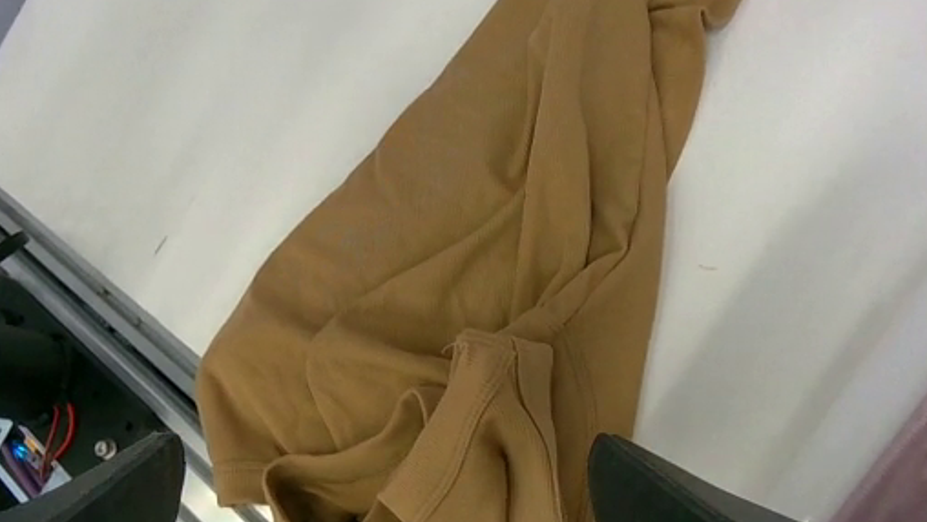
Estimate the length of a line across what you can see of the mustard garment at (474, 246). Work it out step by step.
Actual size ≈ 19.3 cm
Edges: (319, 204), (656, 296)
Size in the image = √((656 - 319)² + (296 - 204)²) = 349 px
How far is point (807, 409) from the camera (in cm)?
30.9
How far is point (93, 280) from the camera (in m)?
0.521
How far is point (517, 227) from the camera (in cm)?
35.7
